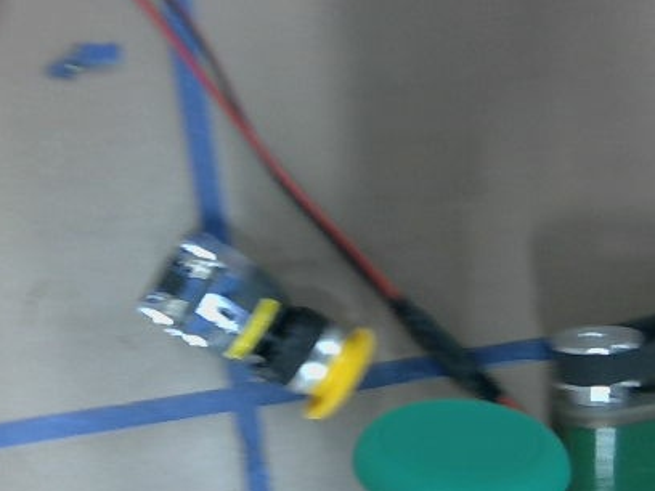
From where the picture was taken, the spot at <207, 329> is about 25.4 cm away.
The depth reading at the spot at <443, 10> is 27.9 cm.
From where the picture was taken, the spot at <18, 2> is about 27.1 cm away.
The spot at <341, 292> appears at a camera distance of 29.1 cm.
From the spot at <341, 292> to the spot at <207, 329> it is 6.0 cm.
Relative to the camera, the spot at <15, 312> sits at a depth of 28.4 cm.
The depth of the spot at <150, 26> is 27.4 cm.
